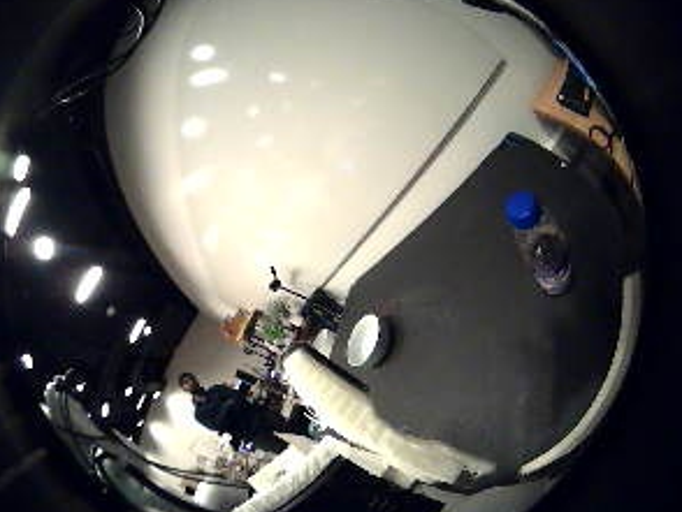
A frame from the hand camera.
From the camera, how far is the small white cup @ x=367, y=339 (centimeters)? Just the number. 62.4
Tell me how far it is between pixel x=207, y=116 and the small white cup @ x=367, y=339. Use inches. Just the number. 48.6
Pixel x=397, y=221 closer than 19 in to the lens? no
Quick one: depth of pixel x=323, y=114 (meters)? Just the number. 0.524
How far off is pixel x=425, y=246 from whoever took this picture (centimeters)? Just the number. 61.2
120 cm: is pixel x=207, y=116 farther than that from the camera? no
